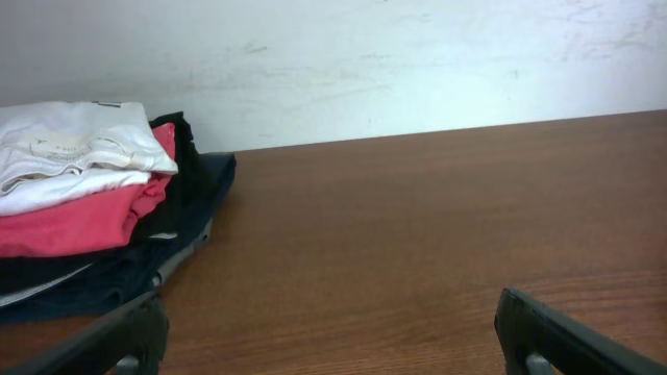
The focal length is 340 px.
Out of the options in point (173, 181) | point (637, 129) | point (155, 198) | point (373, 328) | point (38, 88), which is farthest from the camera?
point (637, 129)

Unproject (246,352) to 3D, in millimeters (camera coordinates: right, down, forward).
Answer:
(-71, 131, 269)

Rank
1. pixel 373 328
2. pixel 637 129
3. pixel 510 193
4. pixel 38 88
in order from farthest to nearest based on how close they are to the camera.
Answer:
pixel 637 129 > pixel 38 88 > pixel 510 193 > pixel 373 328

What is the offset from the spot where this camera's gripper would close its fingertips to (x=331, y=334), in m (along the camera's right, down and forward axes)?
(-0.002, 0.087, 0.183)

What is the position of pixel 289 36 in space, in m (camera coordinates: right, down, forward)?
(-0.074, -0.241, 0.537)

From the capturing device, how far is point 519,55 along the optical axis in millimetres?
592

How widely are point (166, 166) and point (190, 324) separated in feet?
0.554

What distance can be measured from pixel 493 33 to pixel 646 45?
299mm

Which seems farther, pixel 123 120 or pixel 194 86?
pixel 194 86

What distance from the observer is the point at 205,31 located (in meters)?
0.519

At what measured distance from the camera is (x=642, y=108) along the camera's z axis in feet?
2.197

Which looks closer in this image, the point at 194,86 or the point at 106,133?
the point at 106,133

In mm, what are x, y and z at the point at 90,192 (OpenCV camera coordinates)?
(-237, 4, 323)

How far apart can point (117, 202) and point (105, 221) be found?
0.020 m

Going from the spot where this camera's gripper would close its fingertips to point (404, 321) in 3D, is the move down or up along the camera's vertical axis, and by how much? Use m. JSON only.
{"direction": "down", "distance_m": 0.079}

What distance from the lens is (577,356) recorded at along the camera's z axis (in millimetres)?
65

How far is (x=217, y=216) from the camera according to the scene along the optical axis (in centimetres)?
43.7

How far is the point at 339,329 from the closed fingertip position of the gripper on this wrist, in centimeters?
20.5

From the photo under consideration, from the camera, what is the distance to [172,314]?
12.00 inches

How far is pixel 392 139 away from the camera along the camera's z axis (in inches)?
24.43

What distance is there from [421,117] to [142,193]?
0.476 meters

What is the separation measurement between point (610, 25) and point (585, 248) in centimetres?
47.5

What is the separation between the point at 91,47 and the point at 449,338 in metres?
0.622

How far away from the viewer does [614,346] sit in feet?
0.206

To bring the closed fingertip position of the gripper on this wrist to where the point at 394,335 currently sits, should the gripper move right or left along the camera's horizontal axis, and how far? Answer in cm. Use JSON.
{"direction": "right", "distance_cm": 4.9}

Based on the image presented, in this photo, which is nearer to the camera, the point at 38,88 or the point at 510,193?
the point at 510,193

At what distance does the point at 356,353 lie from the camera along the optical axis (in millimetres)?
262
